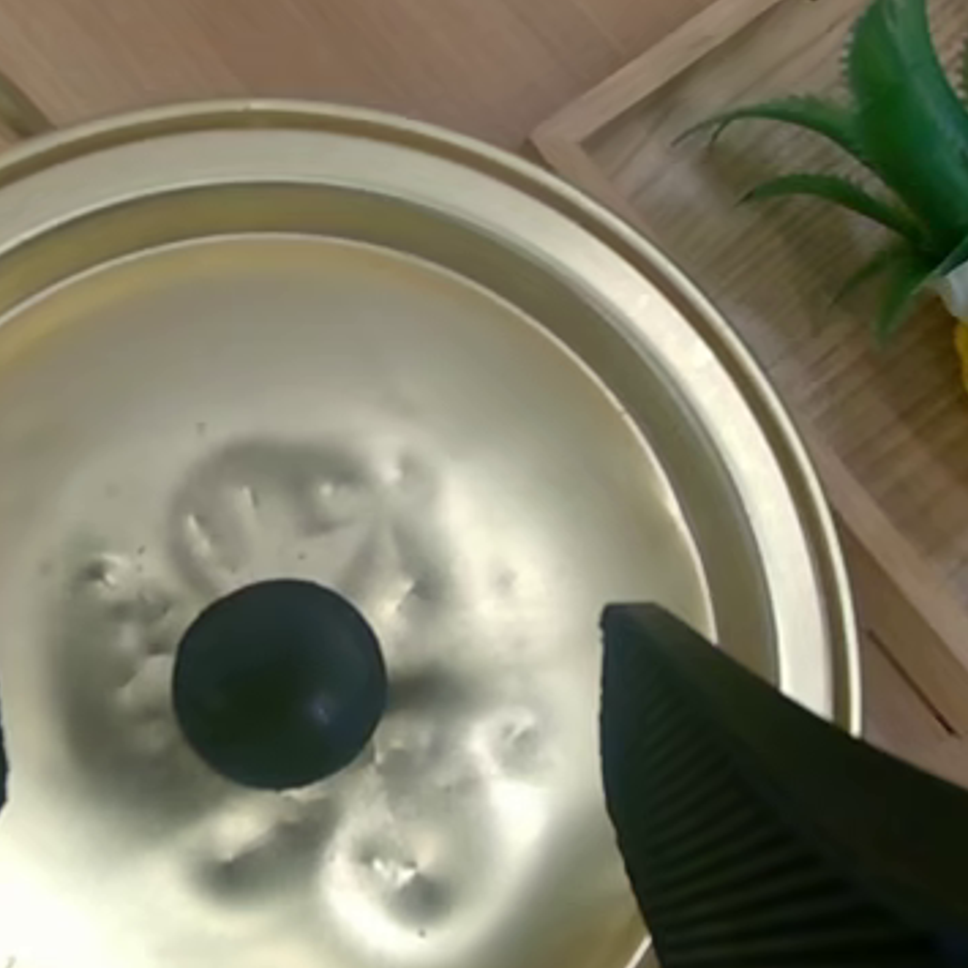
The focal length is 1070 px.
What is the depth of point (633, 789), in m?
0.109
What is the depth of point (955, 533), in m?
0.234
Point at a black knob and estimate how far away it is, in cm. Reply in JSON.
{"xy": [282, 677], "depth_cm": 12.2}
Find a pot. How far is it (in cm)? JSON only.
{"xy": [173, 358], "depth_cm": 15.8}
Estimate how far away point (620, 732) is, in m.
0.115
